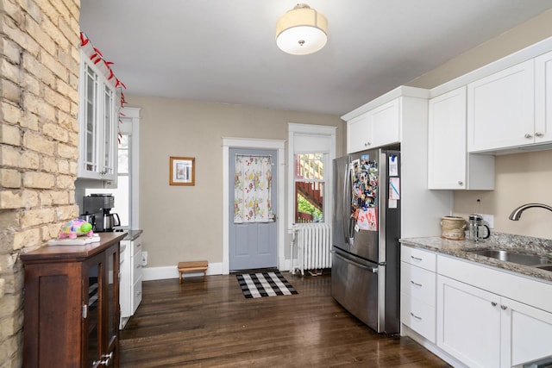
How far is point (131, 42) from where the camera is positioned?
250 centimetres

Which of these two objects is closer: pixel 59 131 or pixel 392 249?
pixel 59 131

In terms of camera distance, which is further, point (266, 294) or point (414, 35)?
point (266, 294)

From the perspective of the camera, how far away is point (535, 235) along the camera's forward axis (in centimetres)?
207

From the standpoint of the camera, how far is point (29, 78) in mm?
1237

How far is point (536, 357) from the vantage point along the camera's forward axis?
157 cm

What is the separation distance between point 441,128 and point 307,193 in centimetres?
246

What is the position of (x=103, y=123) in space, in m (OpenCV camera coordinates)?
(-1.47, -0.52, 2.30)

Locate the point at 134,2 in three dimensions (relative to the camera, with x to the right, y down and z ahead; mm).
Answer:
(-1024, -1322, 1954)

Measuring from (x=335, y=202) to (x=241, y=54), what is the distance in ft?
6.38

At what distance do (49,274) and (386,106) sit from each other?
2.87m

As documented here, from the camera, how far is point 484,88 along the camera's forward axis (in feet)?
7.00

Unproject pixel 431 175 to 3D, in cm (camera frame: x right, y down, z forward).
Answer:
(150, -8, 259)

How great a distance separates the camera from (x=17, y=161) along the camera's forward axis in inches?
45.8

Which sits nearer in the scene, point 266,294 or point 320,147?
point 266,294

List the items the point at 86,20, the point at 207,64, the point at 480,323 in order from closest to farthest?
the point at 480,323, the point at 86,20, the point at 207,64

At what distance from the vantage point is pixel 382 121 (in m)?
2.78

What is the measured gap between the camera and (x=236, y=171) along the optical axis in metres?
4.38

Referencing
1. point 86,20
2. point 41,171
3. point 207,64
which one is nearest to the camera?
point 41,171

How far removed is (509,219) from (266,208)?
311cm

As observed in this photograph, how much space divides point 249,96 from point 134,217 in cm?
239

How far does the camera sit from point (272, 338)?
246 centimetres

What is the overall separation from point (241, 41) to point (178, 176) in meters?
2.29
